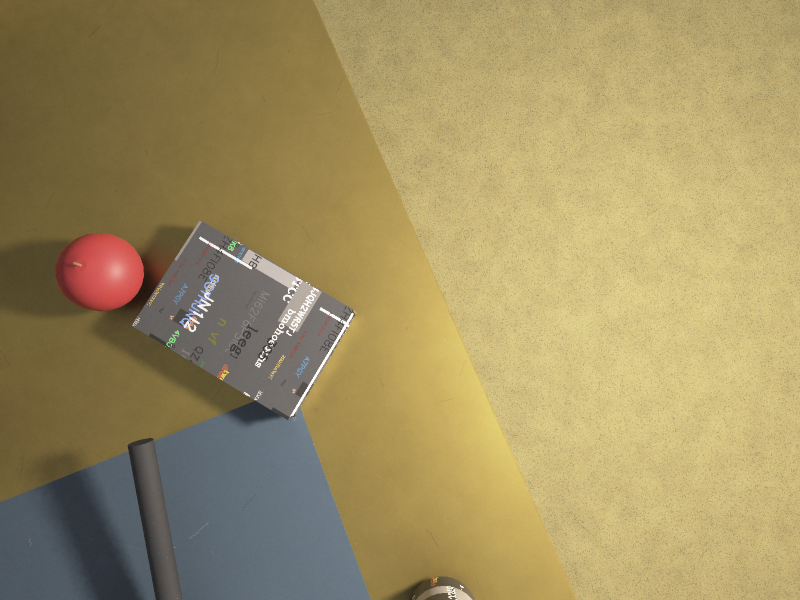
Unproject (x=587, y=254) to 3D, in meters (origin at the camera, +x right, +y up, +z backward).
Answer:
(0.479, 0.116, -1.419)

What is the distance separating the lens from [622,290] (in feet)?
4.61

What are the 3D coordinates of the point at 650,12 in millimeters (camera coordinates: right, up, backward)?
(680, 781, -1507)

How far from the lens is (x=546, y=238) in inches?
56.07

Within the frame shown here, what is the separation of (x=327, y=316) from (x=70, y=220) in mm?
307

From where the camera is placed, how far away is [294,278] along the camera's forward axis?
55.7 centimetres

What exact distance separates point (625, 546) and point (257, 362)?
1.16 m

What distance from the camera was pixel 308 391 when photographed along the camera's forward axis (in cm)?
57.5

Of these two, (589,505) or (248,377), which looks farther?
(589,505)

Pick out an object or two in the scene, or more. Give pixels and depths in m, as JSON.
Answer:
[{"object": "book", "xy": [245, 320], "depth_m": 0.552}]

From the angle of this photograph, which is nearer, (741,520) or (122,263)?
(122,263)

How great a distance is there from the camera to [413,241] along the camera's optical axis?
598mm

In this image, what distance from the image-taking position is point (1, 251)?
0.60m

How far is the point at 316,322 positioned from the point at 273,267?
7.1 centimetres

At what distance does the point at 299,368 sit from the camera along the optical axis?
0.55 metres

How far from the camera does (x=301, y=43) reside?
62.8 centimetres

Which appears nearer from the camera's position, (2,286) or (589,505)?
(2,286)

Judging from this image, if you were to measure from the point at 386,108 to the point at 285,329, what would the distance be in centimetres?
106.8
